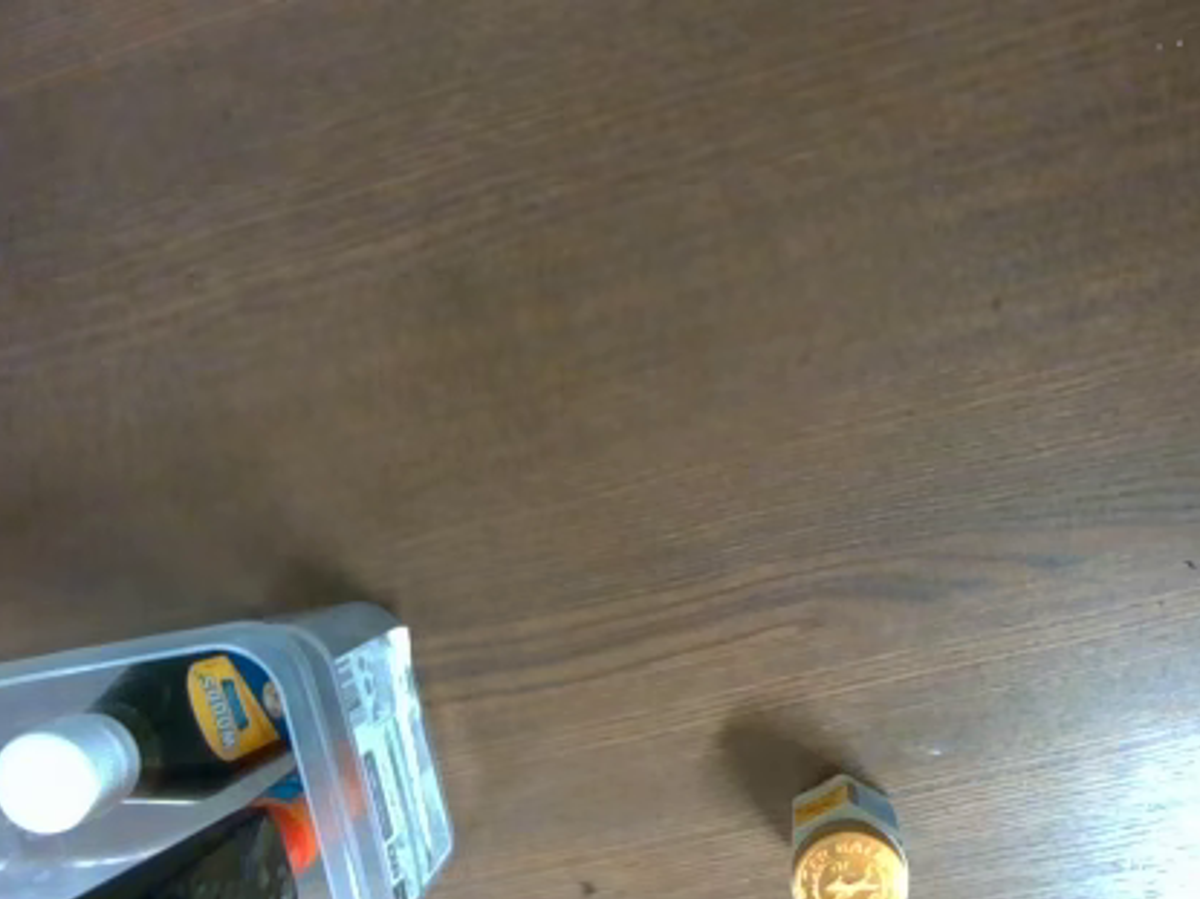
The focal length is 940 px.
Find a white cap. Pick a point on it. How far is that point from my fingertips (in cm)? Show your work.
Where the fingertips would meet: pixel (738, 862), depth: about 9.5 cm
White cap: pixel (65, 776), depth: about 25.7 cm
Ahead = object depth - fingertip depth = 25.7 - 9.5 = 16.2 cm
Right of the fingertips: about -18.7 cm
Down from the fingertips: about 3.7 cm
Straight-line distance = sqrt(ahead^2 + right^2 + down^2) = sqrt(16.2^2 + (-18.7)^2 + 3.7^2) = 25.0 cm
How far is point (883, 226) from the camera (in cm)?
34.3
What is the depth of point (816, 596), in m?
0.357
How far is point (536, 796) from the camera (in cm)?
37.2
